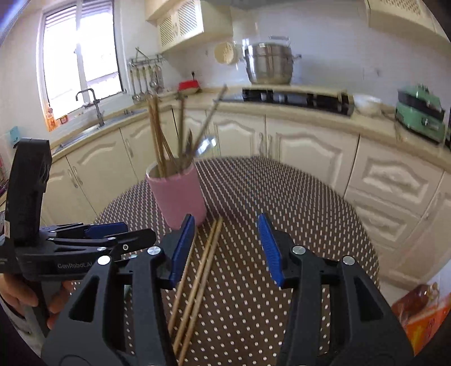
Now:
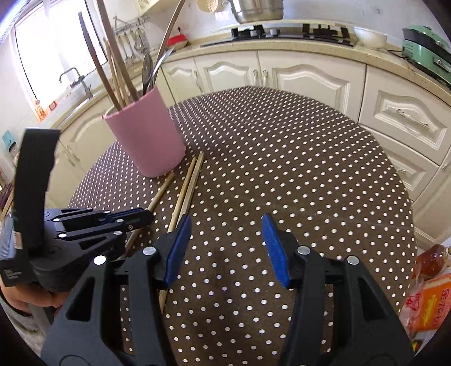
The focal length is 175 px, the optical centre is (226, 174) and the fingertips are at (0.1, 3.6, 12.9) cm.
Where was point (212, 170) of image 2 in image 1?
[230, 232]
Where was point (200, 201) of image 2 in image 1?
[221, 255]
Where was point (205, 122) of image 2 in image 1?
[222, 188]
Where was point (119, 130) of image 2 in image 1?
[161, 194]
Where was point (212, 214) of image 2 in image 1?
[230, 265]
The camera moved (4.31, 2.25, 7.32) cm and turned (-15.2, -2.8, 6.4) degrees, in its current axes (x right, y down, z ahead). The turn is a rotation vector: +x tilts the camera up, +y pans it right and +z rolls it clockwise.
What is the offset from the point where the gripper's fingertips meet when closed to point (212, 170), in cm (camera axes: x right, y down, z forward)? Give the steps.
Match in image 1: (230, 232)
Lens distortion: small
Without the rotation = (230, 232) rotated by (15.2, 2.8, -6.4) degrees = (242, 183)
Shift in x = 242 - 212 = 30 px
Pixels from centre = 242 - 226 = 16 px
Depth = (focal length × move right - pixels from centre × move ahead) / shift = (175 × 4.31 - 16 × 7.32) / 30 = (754.25 - 117.12) / 30 = 637.13 / 30 = 21.2 cm
Right of the camera = (x - centre x) × depth / focal length = (212 - 226) × 21.2 / 175 = -1.7 cm
Down from the camera = (y - centre y) × depth / focal length = (170 - 174) × 21.2 / 175 = -0.5 cm
Offset = (right, down, depth) - fingertips = (-1.7, -0.5, 21.2) - (0.1, 3.6, 12.9) = (-1.8, -4.1, 8.3) cm
Is that point where the fingertips would close? no
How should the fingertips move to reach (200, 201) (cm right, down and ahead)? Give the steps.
Match in image 1: (221, 255)
Lens distortion: small
Without the rotation = (221, 255) rotated by (15.2, 2.8, -6.4) degrees = (236, 203)
Shift in x = 236 - 200 = 36 px
Pixels from centre = 236 - 226 = 10 px
Depth = (focal length × move right - pixels from centre × move ahead) / shift = (175 × 4.31 - 10 × 7.32) / 36 = (754.25 - 73.2) / 36 = 681.05 / 36 = 18.9 cm
Right of the camera = (x - centre x) × depth / focal length = (200 - 226) × 18.9 / 175 = -2.8 cm
Down from the camera = (y - centre y) × depth / focal length = (201 - 174) × 18.9 / 175 = 2.9 cm
Offset = (right, down, depth) - fingertips = (-2.8, 2.9, 18.9) - (0.1, 3.6, 12.9) = (-2.9, -0.7, 6.0) cm
Is that point where the fingertips would close? no
